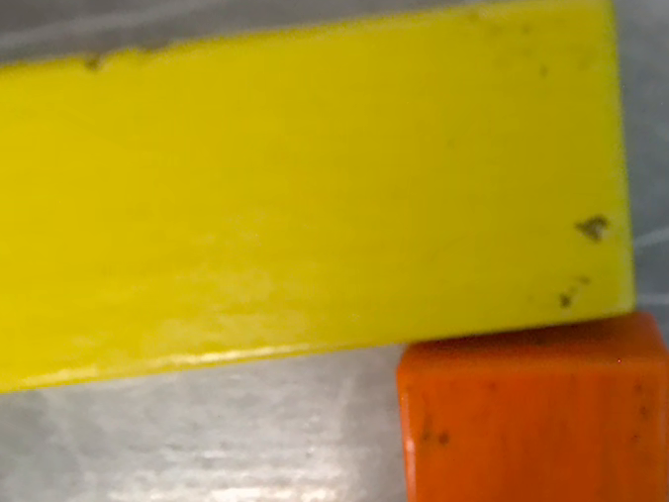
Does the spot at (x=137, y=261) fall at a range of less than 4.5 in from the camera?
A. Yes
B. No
A
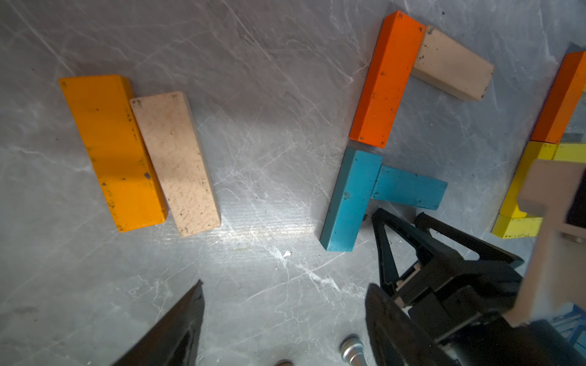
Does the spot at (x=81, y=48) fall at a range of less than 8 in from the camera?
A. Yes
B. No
A
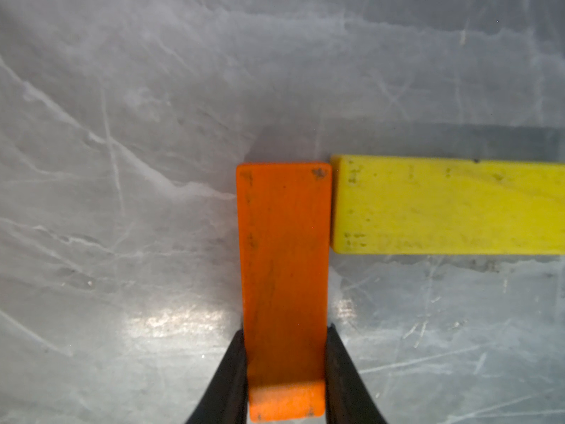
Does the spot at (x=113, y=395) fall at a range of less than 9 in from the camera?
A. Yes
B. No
A
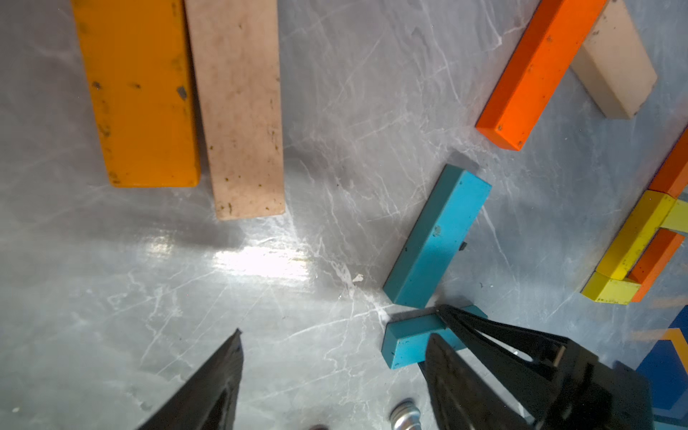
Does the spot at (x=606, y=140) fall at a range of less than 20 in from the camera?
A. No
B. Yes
B
